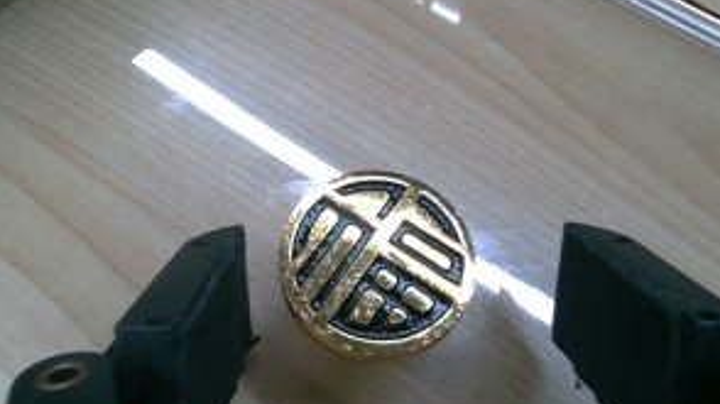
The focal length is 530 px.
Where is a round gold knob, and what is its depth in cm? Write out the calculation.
Position in the image: (378, 263)
Edge pixels: (282, 264), (473, 264)
Size in pixels = 473 − 282 = 191 px
Real size ≈ 4.0 cm
Depth = focal length × real size ÷ size in pixels = 530 × 4.0 ÷ 191 = 11.1 cm
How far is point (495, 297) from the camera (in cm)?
11.9
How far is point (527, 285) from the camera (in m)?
0.121
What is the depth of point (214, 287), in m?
0.073
